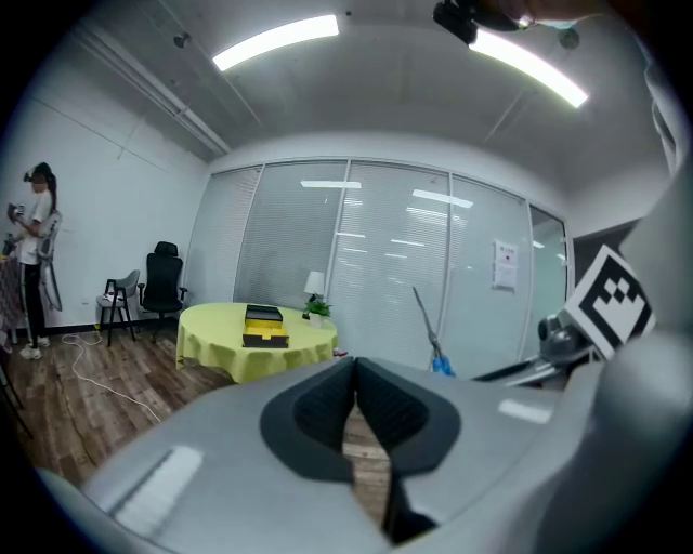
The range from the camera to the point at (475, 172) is 4.6 ft.
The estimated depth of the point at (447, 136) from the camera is 4.8 ft.
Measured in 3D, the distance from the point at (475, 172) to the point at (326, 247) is 6.2 ft.
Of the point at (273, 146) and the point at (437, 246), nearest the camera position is the point at (437, 246).
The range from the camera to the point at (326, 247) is 5.0 ft.
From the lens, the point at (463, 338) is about 4.3 ft away.
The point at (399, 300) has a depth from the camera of 4.6 ft.
